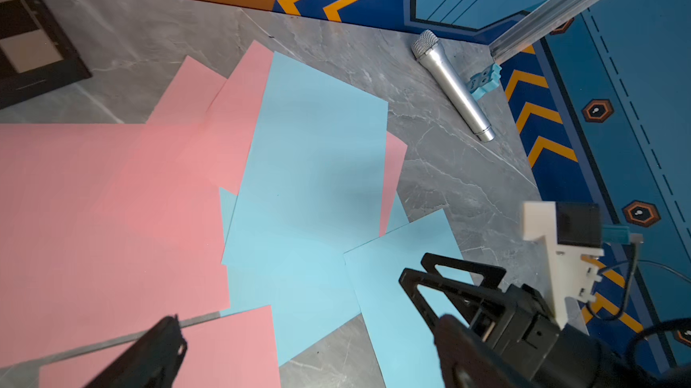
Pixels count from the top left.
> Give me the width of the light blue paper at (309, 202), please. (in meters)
0.207 meters
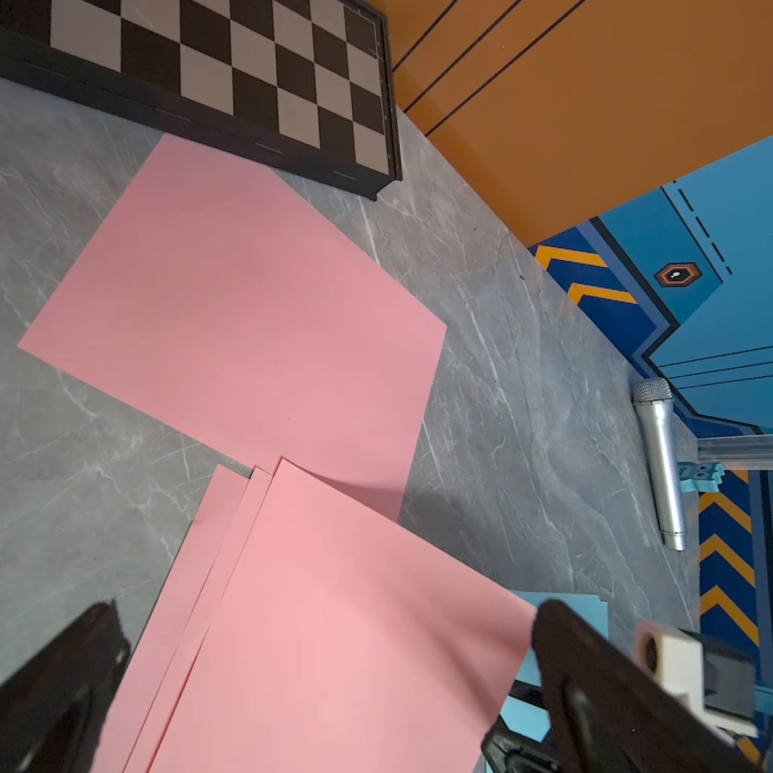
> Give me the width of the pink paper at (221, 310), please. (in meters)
0.205 meters
